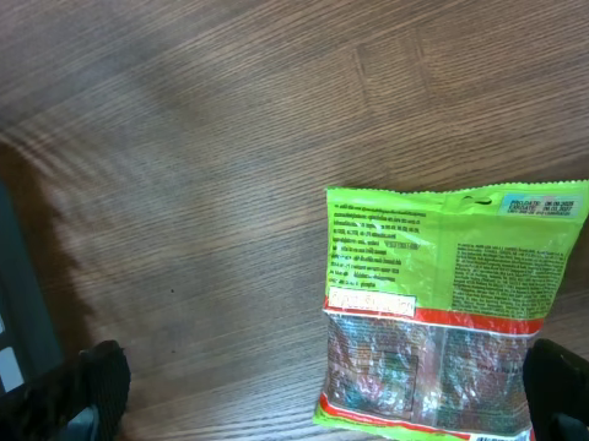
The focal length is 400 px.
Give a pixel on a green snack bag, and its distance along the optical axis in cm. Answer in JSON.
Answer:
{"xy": [450, 305], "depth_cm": 21.4}

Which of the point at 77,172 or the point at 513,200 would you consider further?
the point at 77,172

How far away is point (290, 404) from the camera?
0.908 feet

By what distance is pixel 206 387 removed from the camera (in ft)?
0.950

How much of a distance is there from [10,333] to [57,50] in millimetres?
190

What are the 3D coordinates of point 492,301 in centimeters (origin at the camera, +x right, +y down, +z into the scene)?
(10.8, 4.5, 20.8)

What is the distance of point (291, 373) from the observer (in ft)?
0.897

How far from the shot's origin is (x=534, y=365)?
86 mm

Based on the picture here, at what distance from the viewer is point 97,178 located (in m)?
0.289

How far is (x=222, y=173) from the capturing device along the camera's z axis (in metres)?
0.268

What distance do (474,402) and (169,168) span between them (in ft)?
0.786

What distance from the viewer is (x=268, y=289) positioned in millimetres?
270

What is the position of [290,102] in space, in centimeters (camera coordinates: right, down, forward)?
(-0.2, -7.4, 25.2)

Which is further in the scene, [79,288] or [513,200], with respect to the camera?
[79,288]

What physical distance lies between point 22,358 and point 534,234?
0.326 metres

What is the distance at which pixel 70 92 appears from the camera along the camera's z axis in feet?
0.935

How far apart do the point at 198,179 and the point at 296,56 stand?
4.00 inches
